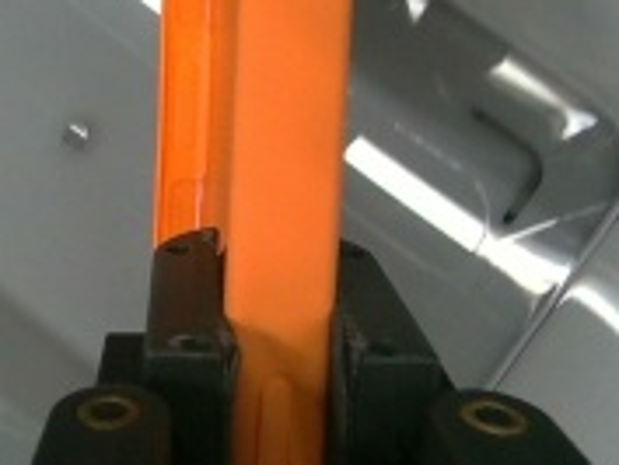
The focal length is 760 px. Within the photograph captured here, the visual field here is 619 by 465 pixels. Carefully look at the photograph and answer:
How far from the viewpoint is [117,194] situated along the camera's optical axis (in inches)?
6.96

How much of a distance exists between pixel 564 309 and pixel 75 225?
116 mm

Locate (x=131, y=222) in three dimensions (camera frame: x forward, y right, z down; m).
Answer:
(0.177, -0.042, -0.002)

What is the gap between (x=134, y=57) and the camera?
0.181m

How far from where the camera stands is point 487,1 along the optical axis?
7.60 inches

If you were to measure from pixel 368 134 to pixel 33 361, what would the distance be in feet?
0.315

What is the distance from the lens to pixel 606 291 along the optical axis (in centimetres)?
18.9

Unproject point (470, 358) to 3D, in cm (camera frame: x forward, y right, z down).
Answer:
(18.4, 3.6, 2.9)

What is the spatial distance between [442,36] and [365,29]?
0.018 m

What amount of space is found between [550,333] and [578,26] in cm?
7.4

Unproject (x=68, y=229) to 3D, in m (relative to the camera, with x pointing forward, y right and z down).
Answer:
(0.174, -0.057, -0.001)

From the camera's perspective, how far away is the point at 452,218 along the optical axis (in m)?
0.186

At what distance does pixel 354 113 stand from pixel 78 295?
0.079 m

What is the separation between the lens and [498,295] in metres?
0.186

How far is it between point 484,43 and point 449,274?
56mm

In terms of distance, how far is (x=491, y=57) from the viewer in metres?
0.192

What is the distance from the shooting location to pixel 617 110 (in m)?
0.194

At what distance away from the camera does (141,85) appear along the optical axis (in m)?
0.181
